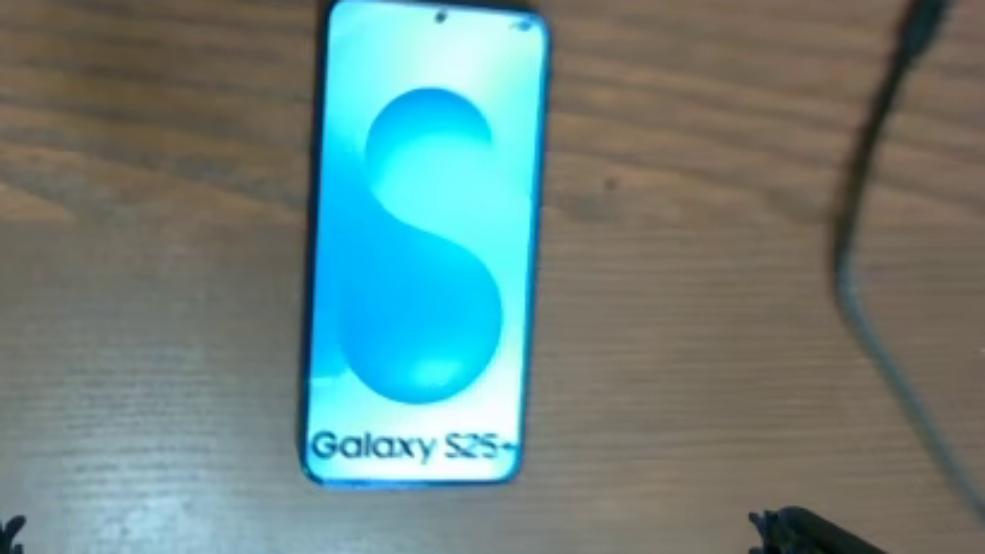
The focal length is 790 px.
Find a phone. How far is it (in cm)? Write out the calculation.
Pixel: (432, 63)
Edge pixels: (311, 236), (535, 248)
Span in the image = √((535 − 311)² + (248 − 236)²) = 224 px
Physical span ≈ 7.4 cm
Depth = focal length × physical span ÷ span in the image = 790 × 7.4 ÷ 224 = 26.1 cm
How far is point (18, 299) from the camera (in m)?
0.24
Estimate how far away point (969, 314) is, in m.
0.31
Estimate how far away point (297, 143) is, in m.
0.25
